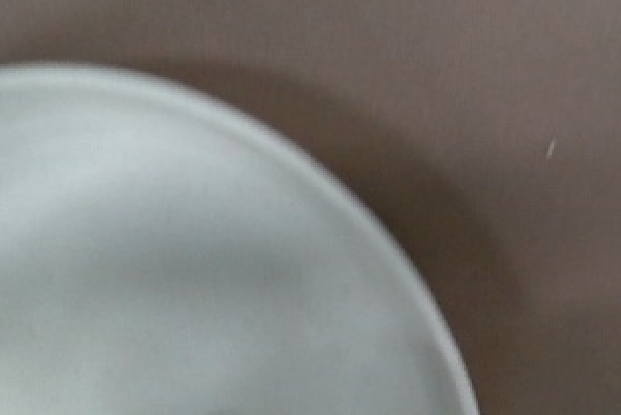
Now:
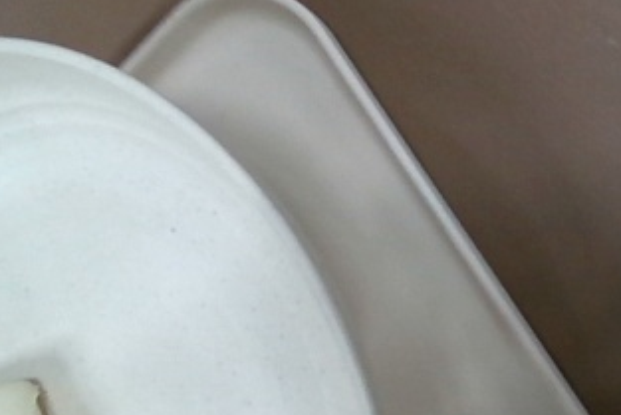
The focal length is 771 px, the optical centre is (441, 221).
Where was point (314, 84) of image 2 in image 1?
out of view
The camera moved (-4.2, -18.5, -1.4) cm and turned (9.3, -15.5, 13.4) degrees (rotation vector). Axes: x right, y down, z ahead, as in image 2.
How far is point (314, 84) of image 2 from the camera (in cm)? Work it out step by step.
Same point in image 1: out of view, so can't triangulate
Depth by eye ≈ 21.6 cm
